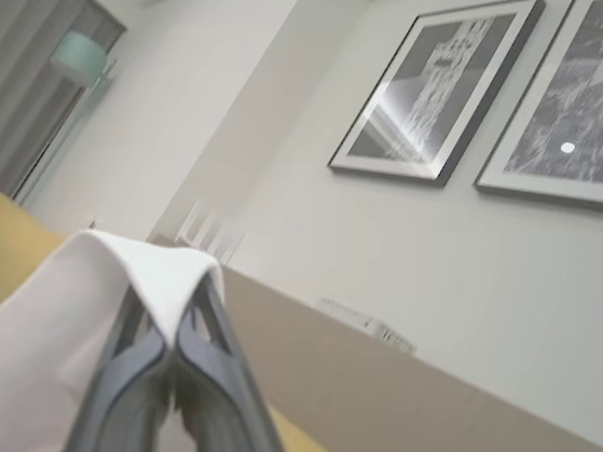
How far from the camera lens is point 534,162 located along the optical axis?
134.3 centimetres

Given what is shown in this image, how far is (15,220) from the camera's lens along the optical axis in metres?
1.940

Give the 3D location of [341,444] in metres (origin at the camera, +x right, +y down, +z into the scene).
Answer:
(0.067, 0.388, 0.972)

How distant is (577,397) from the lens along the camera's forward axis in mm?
1066

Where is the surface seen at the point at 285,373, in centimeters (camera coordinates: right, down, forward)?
(-3.6, 31.1, 113.0)

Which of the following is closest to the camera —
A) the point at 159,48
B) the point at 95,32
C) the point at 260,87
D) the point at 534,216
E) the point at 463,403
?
the point at 463,403

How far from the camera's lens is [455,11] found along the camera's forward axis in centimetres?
178.0

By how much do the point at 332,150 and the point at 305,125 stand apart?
231 mm

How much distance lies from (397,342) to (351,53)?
1324 mm

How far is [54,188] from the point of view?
106.71 inches

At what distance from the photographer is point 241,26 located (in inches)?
86.74

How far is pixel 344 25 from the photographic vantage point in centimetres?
215.9

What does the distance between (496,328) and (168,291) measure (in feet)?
4.002

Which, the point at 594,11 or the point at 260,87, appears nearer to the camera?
the point at 594,11

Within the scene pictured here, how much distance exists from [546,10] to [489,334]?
37.23 inches

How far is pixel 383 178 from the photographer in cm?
163.9

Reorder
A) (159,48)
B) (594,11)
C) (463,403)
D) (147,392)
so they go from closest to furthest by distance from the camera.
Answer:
(147,392), (463,403), (594,11), (159,48)

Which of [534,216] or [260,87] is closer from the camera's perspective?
[534,216]

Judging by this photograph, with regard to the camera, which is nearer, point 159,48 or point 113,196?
point 113,196

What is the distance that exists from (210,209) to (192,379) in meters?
1.777

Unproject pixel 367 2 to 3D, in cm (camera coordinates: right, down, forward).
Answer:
(25.0, -88.6, 221.0)

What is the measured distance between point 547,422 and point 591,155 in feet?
2.200

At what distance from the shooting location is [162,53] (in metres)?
2.716
